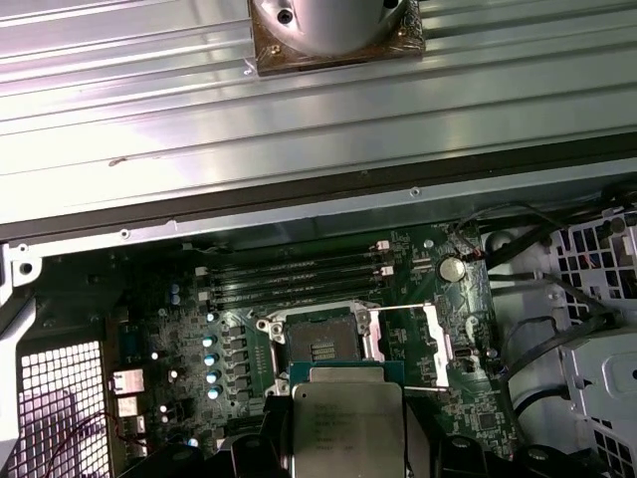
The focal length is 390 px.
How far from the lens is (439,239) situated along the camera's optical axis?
32.9 cm

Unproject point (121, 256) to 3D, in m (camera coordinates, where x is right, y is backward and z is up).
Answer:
(-0.138, -0.274, -0.008)

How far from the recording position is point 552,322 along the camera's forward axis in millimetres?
290

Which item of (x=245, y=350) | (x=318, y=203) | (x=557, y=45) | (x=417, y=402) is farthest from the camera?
(x=557, y=45)

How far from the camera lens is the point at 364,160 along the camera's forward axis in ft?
1.18

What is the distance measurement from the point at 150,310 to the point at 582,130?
0.41 metres

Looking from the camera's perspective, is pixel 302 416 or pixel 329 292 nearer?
pixel 302 416

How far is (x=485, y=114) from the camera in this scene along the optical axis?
1.187 ft

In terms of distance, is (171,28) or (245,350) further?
(171,28)

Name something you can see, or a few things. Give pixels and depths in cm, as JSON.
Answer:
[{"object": "green motherboard", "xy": [477, 310], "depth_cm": 32.1}]

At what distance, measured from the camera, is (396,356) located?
12.54 inches

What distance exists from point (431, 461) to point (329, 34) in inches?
13.31

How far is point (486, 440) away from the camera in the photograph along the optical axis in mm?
309

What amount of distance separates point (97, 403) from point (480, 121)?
0.39 m

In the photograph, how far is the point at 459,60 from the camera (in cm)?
37.1

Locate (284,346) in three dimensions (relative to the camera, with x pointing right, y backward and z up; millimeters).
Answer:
(-28, -321, -83)

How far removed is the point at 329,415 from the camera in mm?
146

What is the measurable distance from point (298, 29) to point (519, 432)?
14.98 inches
